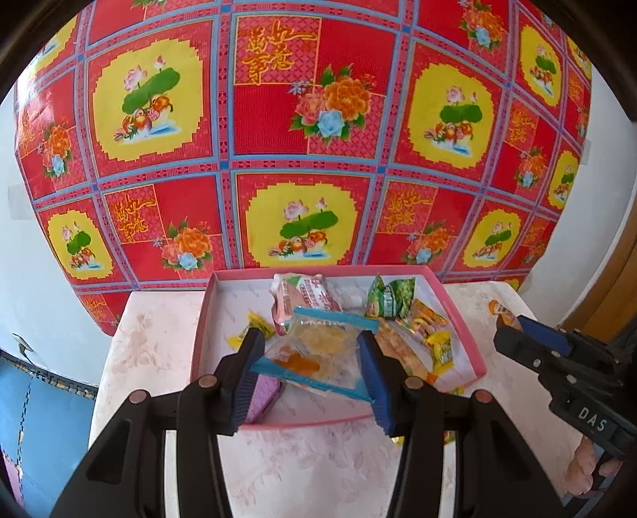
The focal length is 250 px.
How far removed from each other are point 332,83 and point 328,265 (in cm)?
20.0

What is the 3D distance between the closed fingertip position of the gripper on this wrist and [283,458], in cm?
12.3

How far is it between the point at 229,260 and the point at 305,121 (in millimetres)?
169

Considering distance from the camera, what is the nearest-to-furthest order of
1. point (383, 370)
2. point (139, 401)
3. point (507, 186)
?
1. point (139, 401)
2. point (383, 370)
3. point (507, 186)

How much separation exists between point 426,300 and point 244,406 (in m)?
0.286

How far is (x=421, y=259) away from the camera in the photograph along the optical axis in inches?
12.03

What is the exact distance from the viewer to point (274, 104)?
0.165m

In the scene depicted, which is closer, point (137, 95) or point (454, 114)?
point (137, 95)

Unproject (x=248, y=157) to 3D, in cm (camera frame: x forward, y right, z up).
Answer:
(19.4, -5.3, 10.1)

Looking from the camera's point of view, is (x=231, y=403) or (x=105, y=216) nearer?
(x=231, y=403)

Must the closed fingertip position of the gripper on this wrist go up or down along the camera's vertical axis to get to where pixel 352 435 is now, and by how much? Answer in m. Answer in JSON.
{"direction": "down", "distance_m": 0.108}

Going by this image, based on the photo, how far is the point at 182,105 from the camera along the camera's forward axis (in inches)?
5.87

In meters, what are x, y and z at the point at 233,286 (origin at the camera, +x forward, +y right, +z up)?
(0.283, -0.089, -0.018)

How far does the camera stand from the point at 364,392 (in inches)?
3.58

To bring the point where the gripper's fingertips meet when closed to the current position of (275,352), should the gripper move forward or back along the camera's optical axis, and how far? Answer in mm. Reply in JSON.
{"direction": "back", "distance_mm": 28}

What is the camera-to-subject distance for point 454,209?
25.5 centimetres

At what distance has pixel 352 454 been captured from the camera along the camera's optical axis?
0.161m

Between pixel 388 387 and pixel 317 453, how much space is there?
5.57 inches

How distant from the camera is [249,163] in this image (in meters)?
0.199

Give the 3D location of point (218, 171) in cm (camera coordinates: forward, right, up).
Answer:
(19.7, -8.1, 9.1)

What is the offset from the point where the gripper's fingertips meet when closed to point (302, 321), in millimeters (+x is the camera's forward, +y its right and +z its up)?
(-7, -3, 9)

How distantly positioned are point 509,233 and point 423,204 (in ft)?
0.639

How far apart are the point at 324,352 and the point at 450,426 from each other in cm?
6.5

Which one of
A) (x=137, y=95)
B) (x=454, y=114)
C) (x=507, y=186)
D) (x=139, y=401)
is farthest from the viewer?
(x=507, y=186)

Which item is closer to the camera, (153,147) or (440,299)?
(153,147)

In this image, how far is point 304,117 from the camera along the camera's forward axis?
0.577 feet

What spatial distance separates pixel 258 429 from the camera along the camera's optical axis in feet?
0.544
